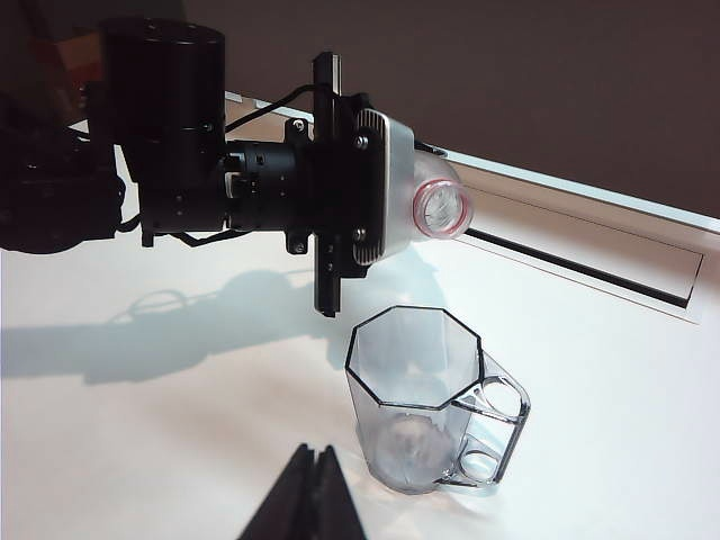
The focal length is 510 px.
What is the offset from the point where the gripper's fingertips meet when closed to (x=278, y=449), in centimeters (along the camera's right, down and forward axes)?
(-5.4, 9.2, 27.1)

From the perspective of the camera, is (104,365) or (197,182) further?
(104,365)

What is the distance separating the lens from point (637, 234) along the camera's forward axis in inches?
21.74

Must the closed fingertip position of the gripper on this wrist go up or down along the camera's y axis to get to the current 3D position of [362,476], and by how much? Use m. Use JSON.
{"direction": "down", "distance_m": 0.104}

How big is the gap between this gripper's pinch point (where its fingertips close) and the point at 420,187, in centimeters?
19.9

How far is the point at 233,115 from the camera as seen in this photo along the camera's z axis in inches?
33.27

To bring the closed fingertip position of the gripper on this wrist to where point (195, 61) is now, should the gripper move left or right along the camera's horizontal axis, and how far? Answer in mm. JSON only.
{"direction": "left", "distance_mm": 80}

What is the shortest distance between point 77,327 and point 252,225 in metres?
0.254

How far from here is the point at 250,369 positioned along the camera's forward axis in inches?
16.72

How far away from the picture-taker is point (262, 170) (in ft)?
1.025

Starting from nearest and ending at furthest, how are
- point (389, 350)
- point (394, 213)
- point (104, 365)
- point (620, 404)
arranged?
point (394, 213) → point (389, 350) → point (620, 404) → point (104, 365)

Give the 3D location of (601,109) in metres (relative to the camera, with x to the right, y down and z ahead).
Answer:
(0.243, -0.164, 0.533)

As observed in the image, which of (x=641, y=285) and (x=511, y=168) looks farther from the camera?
(x=511, y=168)

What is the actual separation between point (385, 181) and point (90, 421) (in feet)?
0.990

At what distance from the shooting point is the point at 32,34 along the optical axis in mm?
2285

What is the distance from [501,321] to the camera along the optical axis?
0.459 metres

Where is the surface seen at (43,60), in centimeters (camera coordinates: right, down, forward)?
(-149.2, -96.1, 236.3)

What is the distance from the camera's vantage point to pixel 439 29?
1.912 ft

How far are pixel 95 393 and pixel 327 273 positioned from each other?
23.3cm

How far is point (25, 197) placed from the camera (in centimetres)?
27.1

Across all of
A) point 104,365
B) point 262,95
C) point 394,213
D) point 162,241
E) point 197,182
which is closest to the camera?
point 394,213

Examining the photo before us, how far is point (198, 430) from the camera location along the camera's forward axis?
0.381 metres

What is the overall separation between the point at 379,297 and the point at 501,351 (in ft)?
0.404

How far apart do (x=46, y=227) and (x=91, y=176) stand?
0.037 meters

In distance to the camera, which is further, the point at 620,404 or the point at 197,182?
the point at 620,404

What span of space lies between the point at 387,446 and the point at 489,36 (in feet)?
1.475

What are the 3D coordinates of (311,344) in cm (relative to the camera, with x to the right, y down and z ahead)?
(-4.8, 6.6, 44.4)
